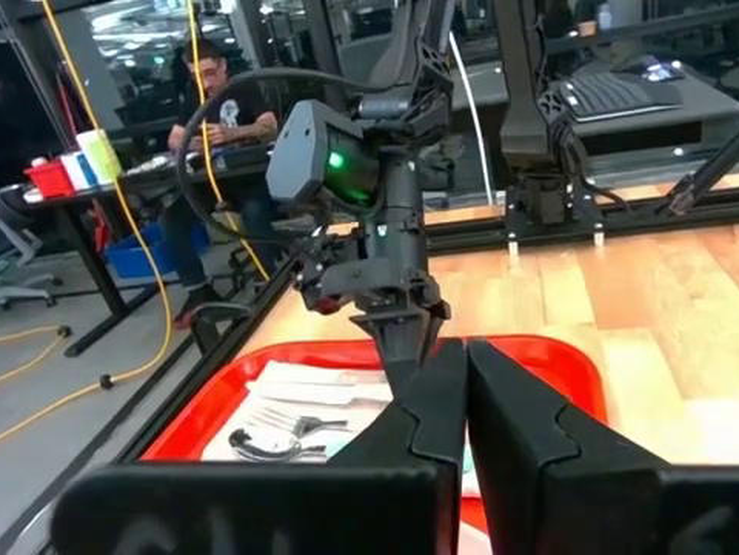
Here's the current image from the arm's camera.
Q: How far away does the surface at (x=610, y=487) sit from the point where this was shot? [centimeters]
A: 4.5 centimeters
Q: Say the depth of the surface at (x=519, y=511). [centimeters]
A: 7.0 centimeters
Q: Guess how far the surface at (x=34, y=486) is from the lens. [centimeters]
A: 170.7 centimeters
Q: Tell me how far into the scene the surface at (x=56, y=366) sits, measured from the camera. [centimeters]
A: 245.1 centimeters
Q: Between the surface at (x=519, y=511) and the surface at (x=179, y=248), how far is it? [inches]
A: 104.0 inches
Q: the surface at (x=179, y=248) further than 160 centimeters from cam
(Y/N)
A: Y
